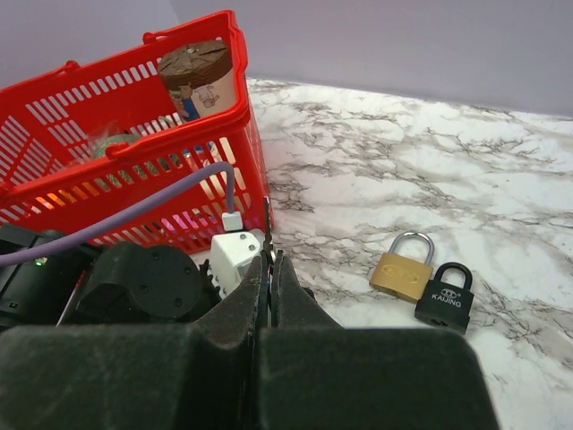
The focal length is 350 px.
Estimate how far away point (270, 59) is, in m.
0.842
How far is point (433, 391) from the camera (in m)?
0.030
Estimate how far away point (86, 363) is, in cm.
3.2
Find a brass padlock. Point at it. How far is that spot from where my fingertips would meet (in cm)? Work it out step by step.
Where the fingertips would meet: at (274, 263), depth ≈ 14.9 cm
Brass padlock: at (403, 277), depth ≈ 44.4 cm
Forward = object depth - fingertip depth = 44.4 - 14.9 = 29.5 cm
Right of the fingertips ≈ 15.1 cm
Down from the fingertips ≈ 5.7 cm
Straight-line distance = √(forward² + right² + down²) = √(29.5² + 15.1² + 5.7²) = 33.6 cm
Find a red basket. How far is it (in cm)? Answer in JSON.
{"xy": [50, 112], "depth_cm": 62.8}
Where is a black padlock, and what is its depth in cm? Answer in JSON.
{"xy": [444, 305], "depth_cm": 39.9}
